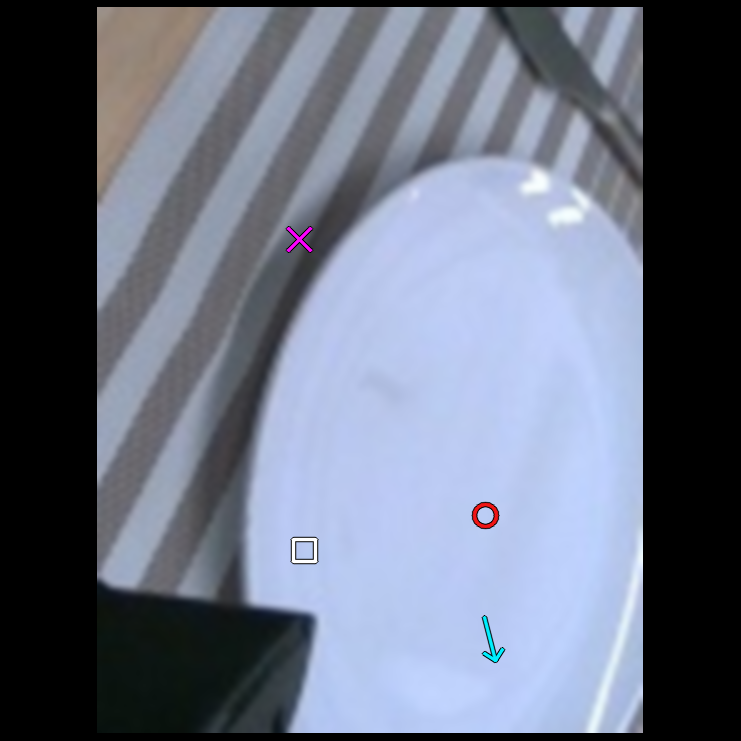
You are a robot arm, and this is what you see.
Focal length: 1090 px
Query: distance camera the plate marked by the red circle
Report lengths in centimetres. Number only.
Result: 34.6
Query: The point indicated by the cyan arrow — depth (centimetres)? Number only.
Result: 35.1
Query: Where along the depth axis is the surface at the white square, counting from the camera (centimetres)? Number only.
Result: 29.0
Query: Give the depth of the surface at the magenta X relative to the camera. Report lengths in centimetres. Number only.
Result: 29.4
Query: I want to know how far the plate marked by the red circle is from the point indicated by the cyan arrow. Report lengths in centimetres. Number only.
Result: 4.4
